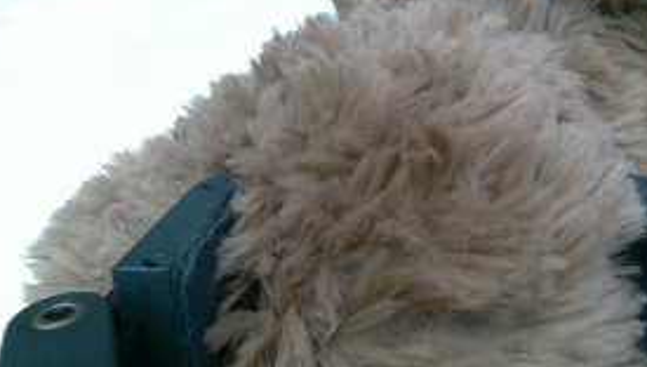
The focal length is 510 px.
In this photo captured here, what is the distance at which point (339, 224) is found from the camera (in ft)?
0.247

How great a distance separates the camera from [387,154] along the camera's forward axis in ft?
0.259

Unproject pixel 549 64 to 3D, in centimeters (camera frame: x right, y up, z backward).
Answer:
(4.6, 2.4, -9.8)

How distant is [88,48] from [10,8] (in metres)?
0.052

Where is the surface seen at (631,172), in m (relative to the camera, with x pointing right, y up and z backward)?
(0.058, 0.002, -0.090)

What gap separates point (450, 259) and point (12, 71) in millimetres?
239

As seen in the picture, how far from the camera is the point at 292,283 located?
0.241 ft

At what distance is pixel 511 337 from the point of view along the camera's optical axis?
0.068 metres

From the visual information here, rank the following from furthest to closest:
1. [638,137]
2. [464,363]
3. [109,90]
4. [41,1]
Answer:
[41,1]
[109,90]
[638,137]
[464,363]

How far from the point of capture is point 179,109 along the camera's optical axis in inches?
8.95

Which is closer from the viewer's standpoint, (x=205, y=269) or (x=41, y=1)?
(x=205, y=269)

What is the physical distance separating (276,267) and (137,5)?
0.230 metres

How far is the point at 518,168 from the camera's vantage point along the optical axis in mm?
79

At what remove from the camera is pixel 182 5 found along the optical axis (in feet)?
0.861

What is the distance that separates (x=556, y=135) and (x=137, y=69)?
20.4cm

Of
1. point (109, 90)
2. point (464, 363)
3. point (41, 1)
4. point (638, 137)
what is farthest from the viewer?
point (41, 1)

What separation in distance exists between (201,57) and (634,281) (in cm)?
21.0

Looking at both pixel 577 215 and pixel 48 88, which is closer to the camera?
pixel 577 215

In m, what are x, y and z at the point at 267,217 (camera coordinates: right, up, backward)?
(-0.008, -0.005, -0.079)

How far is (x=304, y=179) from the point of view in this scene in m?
0.080

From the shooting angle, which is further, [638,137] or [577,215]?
[638,137]

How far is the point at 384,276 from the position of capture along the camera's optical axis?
7.2cm
